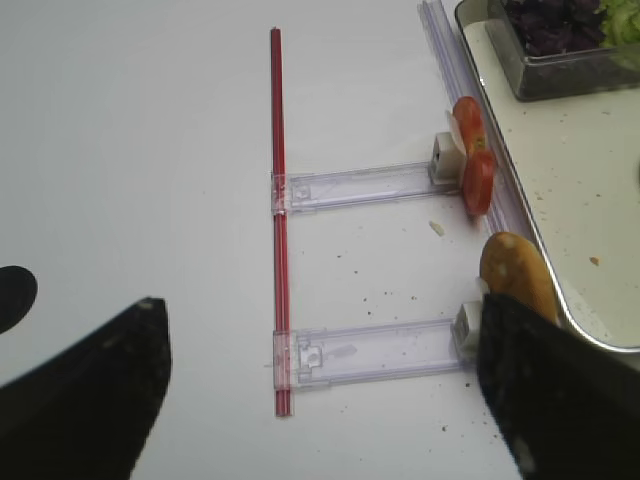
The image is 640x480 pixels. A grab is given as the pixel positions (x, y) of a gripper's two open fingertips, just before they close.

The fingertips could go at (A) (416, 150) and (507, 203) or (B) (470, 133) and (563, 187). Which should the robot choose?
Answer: A

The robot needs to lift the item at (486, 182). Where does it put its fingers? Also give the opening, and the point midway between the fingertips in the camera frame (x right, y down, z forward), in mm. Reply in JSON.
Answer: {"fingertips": [[422, 171], [497, 163]], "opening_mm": 56, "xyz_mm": [105, -38, 373]}

